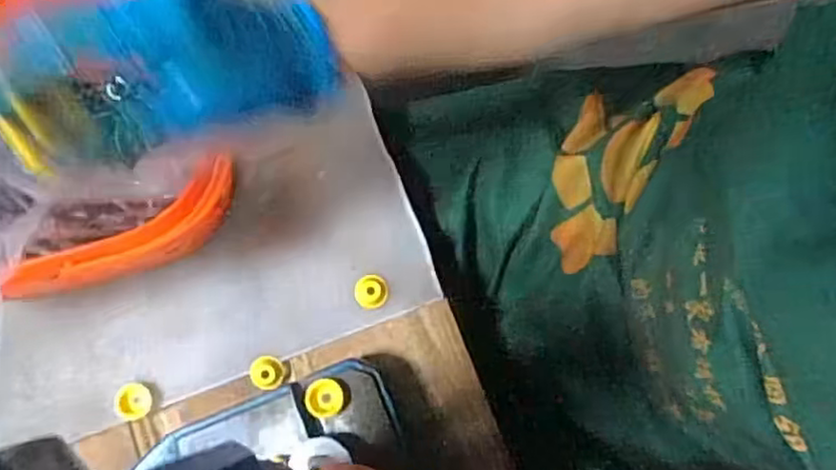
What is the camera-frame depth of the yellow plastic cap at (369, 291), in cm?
51.2
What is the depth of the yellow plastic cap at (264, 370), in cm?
49.8
